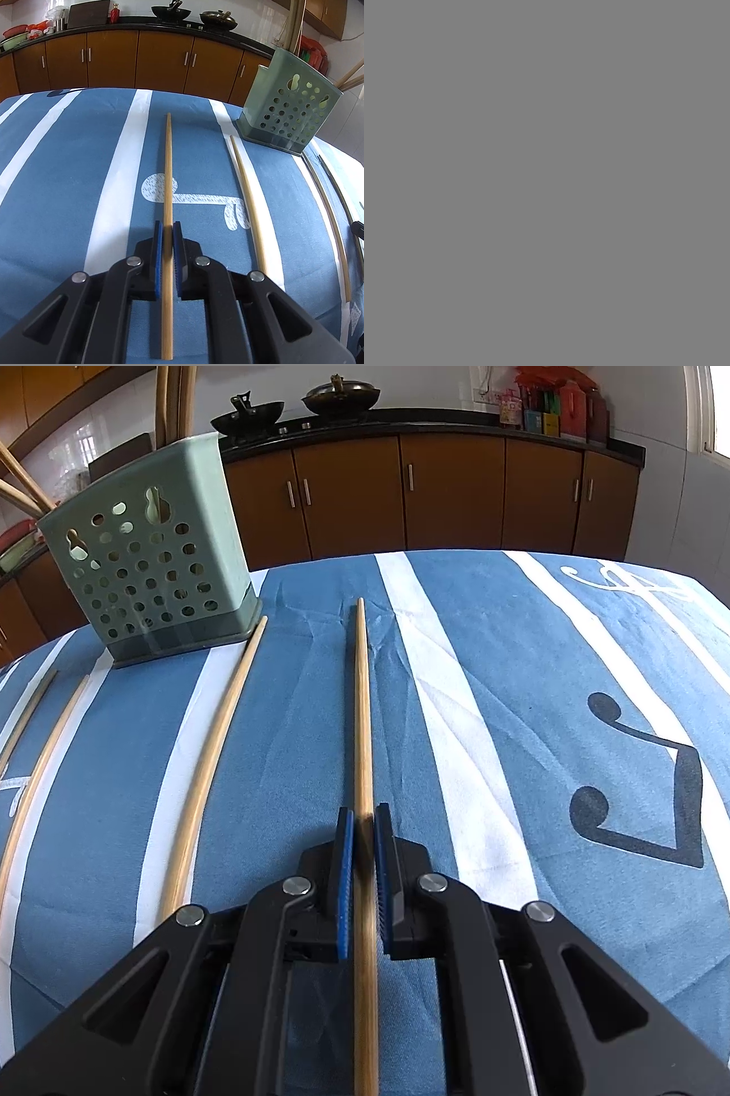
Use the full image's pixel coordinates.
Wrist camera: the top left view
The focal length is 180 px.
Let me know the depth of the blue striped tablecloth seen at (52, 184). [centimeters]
Around 12.8 cm

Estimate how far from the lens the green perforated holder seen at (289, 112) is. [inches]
Around 7.8 in

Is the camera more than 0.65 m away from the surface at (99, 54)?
Yes

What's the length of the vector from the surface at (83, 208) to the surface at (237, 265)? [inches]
Around 5.1 in

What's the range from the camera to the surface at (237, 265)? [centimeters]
Around 12.1 cm

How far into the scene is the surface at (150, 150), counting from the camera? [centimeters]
Around 18.1 cm

